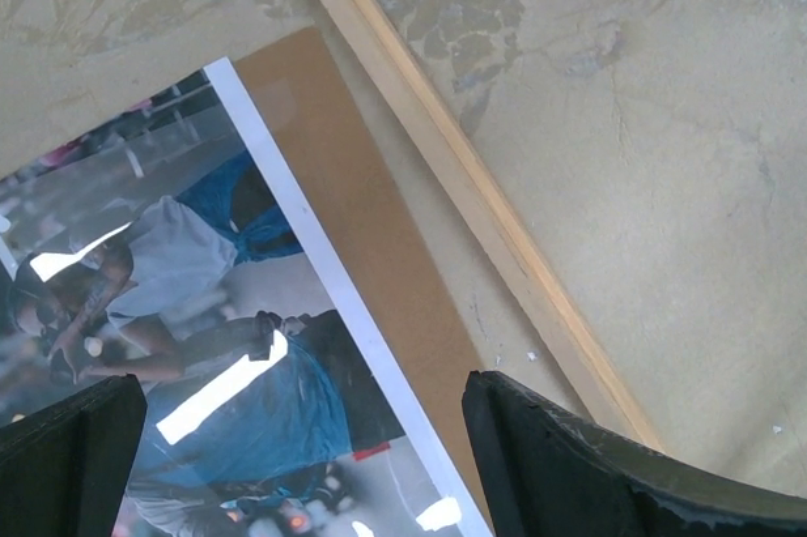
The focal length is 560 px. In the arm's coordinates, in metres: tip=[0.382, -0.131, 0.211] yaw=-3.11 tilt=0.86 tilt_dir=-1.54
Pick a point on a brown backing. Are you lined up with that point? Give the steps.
Brown backing: pixel (313, 118)
Spot straight below the gripper: (320, 340)
Error right in the image ≈ -0.005 m
Error up in the image ≈ 0.133 m
Image right, in the arm's axes = (cos(yaw), sin(yaw)) = (cos(-3.11), sin(-3.11)) = (-1.000, -0.032)
Image up, in the arm's axes = (-sin(yaw), cos(yaw)) = (0.032, -1.000)
Move = error right × image right + error up × image up = -0.005 × (-1.000, -0.032) + 0.133 × (0.032, -1.000) = (0.009, -0.133) m
Goal = tip + move = (0.382, -0.131) + (0.009, -0.133) = (0.391, -0.264) m
Distance to move = √(0.009² + (-0.133)²) = 0.133 m
Lined up (within 0.02 m)? 0.133 ≥ 0.02, so no
